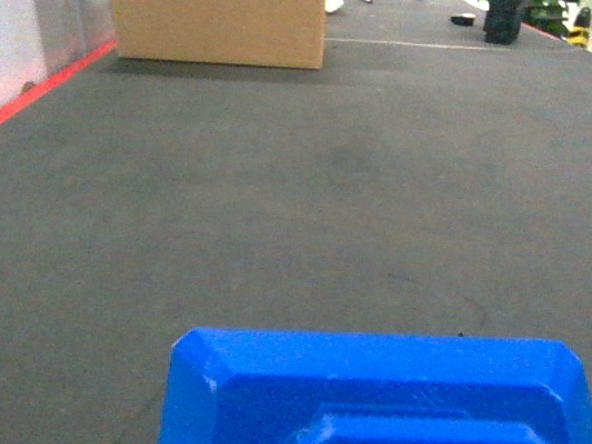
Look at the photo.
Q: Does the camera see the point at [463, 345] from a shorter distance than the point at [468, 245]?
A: Yes.
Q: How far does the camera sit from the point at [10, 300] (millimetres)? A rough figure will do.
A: Relative to the camera, the point at [10, 300] sits at a depth of 445 mm.
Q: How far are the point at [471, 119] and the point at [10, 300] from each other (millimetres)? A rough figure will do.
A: The point at [471, 119] and the point at [10, 300] sit about 778 mm from each other.
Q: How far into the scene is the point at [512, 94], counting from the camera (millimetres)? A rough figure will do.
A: The point at [512, 94] lies at roughly 1078 mm from the camera.
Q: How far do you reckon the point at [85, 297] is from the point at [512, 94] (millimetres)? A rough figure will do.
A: distance from the point at [85, 297] to the point at [512, 94] is roughly 946 mm
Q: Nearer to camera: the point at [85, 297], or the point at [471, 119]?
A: Of the point at [85, 297] and the point at [471, 119], the one in front from the camera's view is the point at [85, 297].
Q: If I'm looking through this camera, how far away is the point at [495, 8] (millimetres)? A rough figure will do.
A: The point at [495, 8] lies at roughly 1519 mm from the camera.
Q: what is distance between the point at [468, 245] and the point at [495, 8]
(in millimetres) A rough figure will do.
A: Measured point to point, the point at [468, 245] and the point at [495, 8] are 1230 mm apart.
